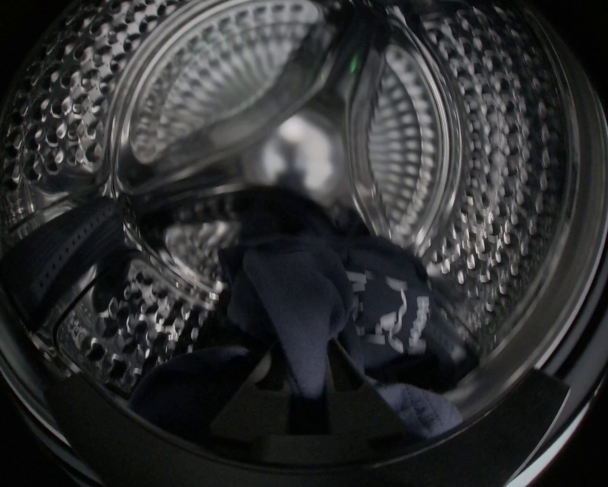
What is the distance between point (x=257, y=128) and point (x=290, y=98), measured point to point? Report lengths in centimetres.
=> About 4.2 centimetres apart.
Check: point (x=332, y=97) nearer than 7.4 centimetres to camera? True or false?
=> False
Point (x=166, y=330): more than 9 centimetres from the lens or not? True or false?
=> True
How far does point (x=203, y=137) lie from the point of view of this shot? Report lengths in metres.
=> Looks like 0.129 metres.
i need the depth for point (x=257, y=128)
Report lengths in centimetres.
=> Estimated at 13.3 centimetres.
